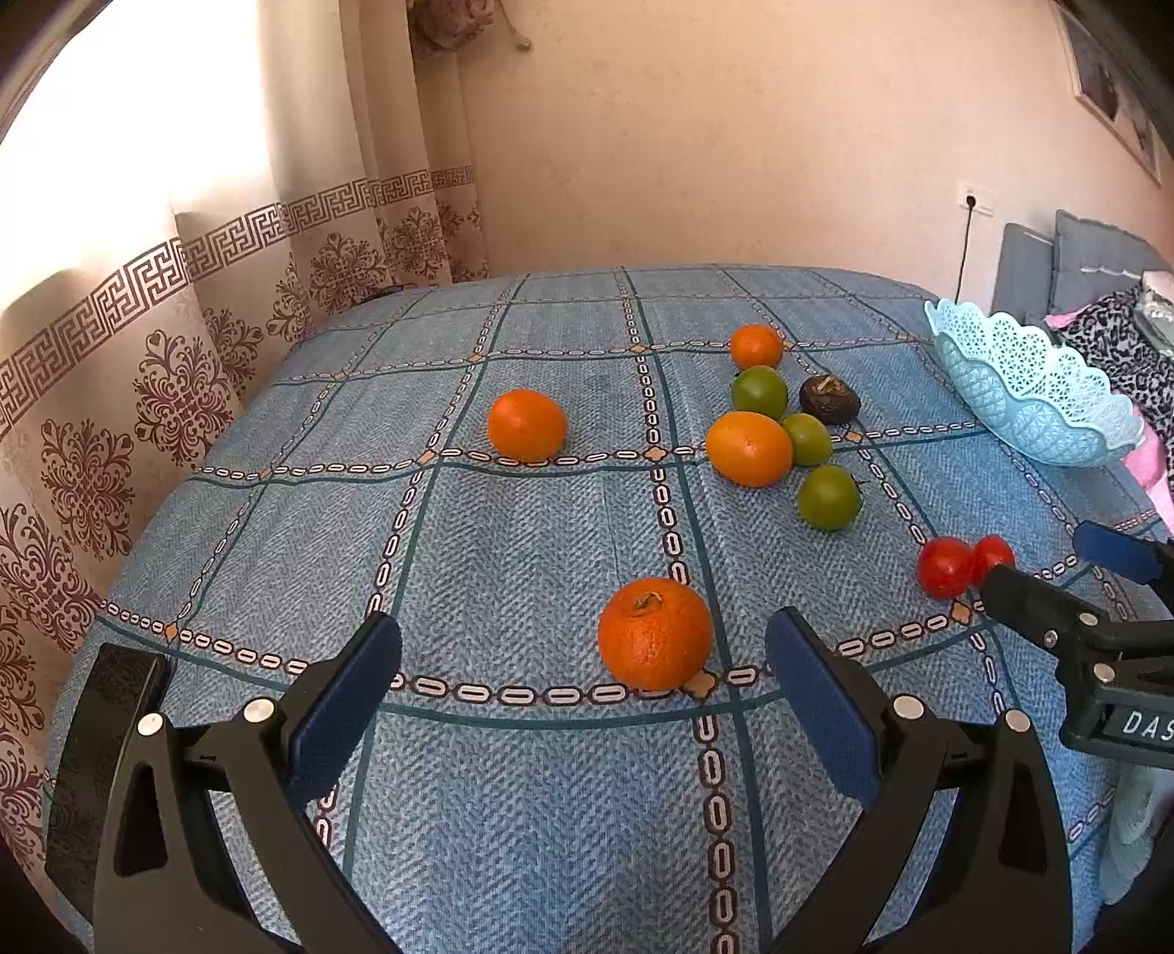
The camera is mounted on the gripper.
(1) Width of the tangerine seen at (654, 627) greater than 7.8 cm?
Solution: no
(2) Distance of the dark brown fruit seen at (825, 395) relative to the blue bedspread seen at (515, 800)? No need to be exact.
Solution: 26 cm
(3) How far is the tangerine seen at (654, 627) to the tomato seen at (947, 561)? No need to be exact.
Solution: 13 cm
